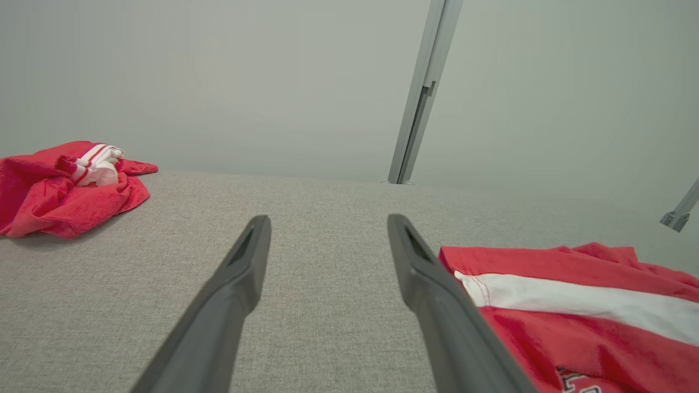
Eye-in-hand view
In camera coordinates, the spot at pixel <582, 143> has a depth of 807 millimeters.
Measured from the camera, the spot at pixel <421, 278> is 79 millimeters away.
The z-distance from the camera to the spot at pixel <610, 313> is 214 millimeters.
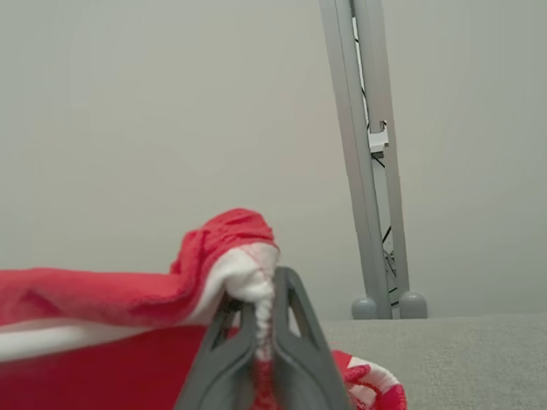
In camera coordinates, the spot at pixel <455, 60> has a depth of 534 millimeters.
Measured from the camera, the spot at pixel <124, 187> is 704 millimeters away.
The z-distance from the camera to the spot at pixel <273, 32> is 570 millimeters.
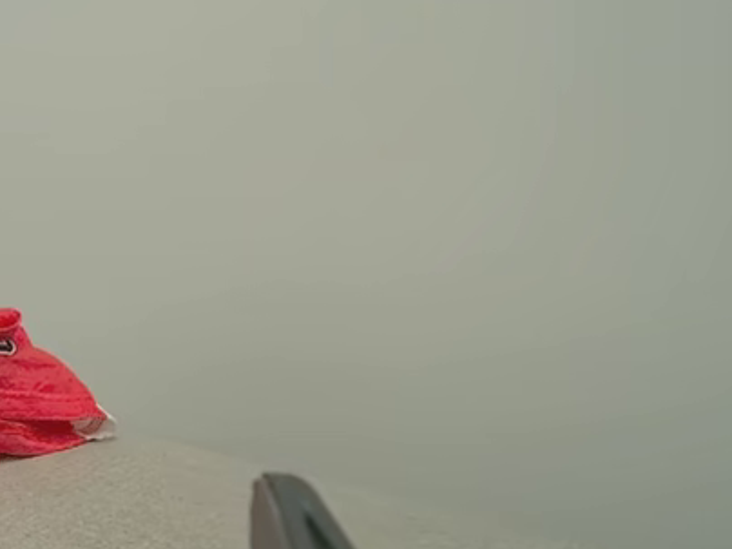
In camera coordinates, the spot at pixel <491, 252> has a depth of 672 millimeters.
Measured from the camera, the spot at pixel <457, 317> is 694 millimeters away.
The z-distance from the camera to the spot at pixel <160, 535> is 389 millimeters.
